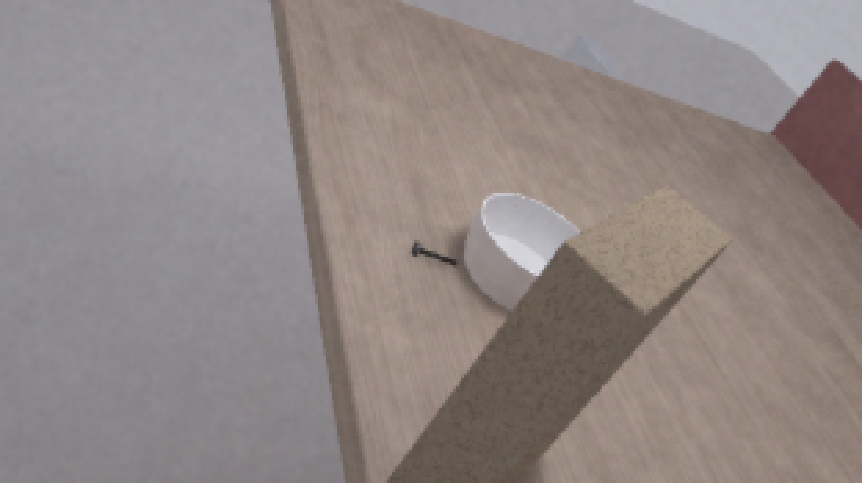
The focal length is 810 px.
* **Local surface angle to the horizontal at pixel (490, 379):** 90 deg
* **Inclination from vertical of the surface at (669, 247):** 90 deg
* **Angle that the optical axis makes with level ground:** 33 deg
